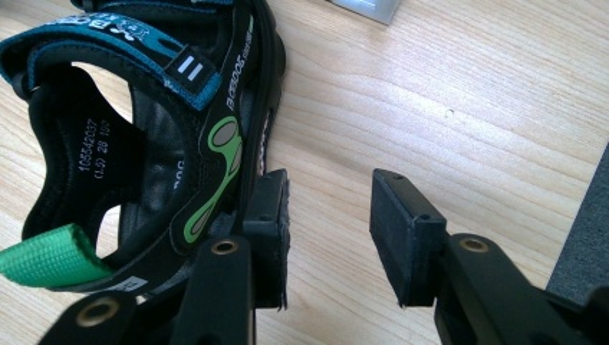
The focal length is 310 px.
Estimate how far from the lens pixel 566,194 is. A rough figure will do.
Roughly 159 millimeters.
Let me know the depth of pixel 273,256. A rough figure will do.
Pixel 273,256 sits about 76 millimeters away.
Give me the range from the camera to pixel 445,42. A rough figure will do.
I'd say 174 millimeters.
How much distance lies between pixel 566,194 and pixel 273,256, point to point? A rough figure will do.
The distance is about 165 millimeters.
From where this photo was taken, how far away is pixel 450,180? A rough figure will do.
Depth: 165 millimeters.
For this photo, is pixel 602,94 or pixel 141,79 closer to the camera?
Going with pixel 141,79.
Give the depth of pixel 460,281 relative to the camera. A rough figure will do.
62 millimeters from the camera.
